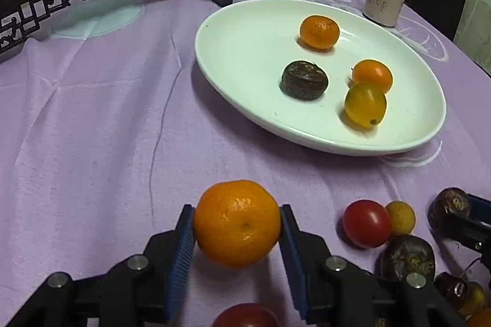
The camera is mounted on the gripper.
Query: Which side, left or right, should the arm veer to deliberately nudge the yellow-orange tomato at pixel (x=365, y=104)?
Result: right
Query: When painting this scene from back to front, would the orange tangerine at pixel (x=236, y=223) be painted before the yellow-orange tomato at pixel (x=365, y=104)?
Result: no
Query: A vertical partition drawn in the image halfway between the orange tangerine at pixel (x=236, y=223) and the yellow-orange tomato at pixel (x=365, y=104) splits the picture in two. Which part holds the orange tangerine at pixel (x=236, y=223): left or right?
Result: left
